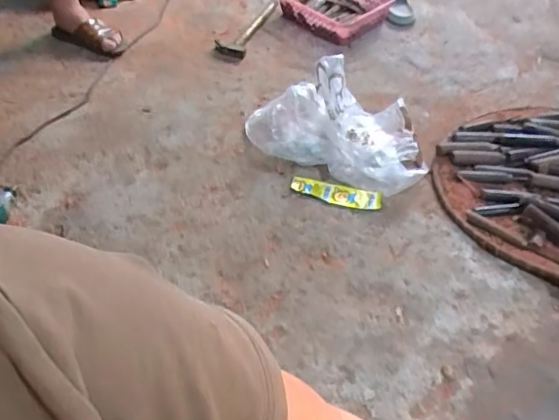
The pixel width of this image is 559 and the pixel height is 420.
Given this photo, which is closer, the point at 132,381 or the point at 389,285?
the point at 132,381

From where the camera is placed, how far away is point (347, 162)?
104.4 centimetres

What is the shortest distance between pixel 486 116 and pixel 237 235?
0.629m

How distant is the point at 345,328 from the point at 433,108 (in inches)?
25.20

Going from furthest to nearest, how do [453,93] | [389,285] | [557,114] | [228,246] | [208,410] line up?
[453,93], [557,114], [228,246], [389,285], [208,410]

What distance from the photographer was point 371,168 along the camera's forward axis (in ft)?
3.367

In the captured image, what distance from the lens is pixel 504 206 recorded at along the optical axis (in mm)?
969

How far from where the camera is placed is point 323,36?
139.8 cm

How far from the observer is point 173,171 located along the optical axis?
1054 millimetres

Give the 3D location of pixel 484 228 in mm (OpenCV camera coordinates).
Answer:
(374, 32, 943)

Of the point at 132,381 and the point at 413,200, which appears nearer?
the point at 132,381

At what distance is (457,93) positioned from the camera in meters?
1.246

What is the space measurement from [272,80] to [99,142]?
1.430 feet

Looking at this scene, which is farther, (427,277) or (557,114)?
(557,114)

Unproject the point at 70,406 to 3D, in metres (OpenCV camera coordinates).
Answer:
(-0.058, 0.054, 0.147)

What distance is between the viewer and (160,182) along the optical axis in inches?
40.28

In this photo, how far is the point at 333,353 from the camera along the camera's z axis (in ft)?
2.671

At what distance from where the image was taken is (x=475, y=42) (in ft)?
4.492

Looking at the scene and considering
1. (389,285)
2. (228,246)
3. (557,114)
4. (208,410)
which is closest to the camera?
(208,410)

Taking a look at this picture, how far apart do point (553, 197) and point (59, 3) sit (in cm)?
113.8

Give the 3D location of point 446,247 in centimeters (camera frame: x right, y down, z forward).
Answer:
(29.9, 6.6, 93.0)

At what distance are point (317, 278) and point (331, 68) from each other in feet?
1.440

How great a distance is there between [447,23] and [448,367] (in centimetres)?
103.1
